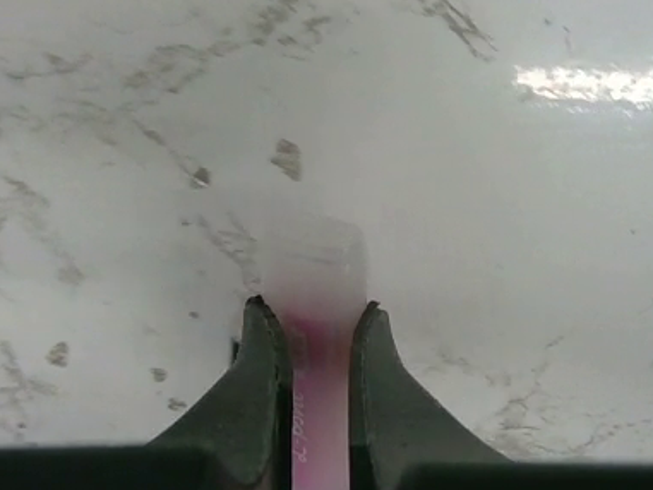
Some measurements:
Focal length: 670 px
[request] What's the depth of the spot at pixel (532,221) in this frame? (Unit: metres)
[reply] 0.173m
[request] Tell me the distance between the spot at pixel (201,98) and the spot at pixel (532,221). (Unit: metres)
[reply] 0.091m
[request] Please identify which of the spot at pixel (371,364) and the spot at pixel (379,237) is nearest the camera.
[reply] The spot at pixel (371,364)
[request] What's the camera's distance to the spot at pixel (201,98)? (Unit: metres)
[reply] 0.172m
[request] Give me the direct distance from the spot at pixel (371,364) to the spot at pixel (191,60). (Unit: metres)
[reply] 0.097m
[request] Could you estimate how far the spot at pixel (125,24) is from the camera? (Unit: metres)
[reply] 0.166m
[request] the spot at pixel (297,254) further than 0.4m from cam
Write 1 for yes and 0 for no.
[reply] 0
